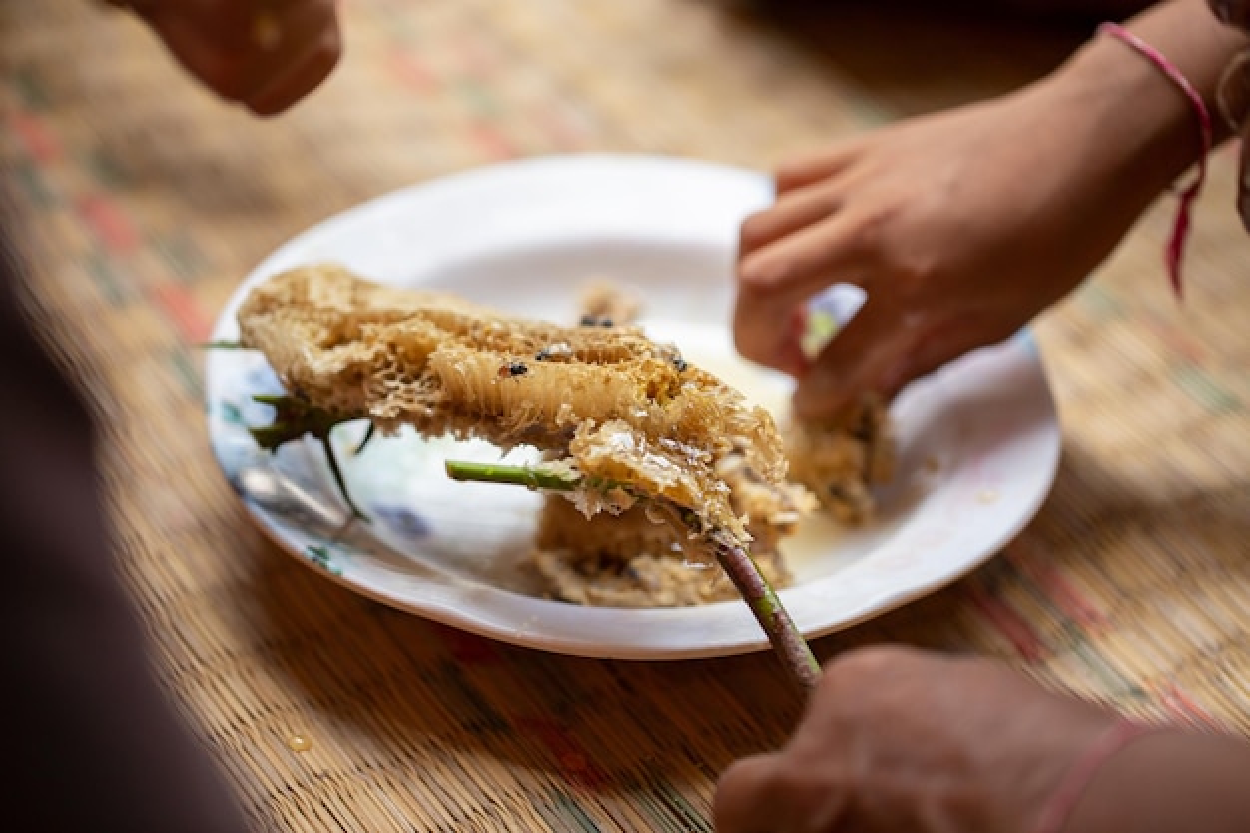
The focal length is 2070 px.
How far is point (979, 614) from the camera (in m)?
0.570
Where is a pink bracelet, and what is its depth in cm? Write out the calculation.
Pixel: (1203, 128)
Opposite edges: (1153, 46), (1179, 296)
Size in pixels = sqrt((1179 - 1153)^2 + (296 - 46)^2) = 251 px
True size: about 7.4 cm
Distance from the camera = focal length * true size / size in pixels = 2070 * 7.4 / 251 = 61.0 cm
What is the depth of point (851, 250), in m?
0.576
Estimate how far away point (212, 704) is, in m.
0.531
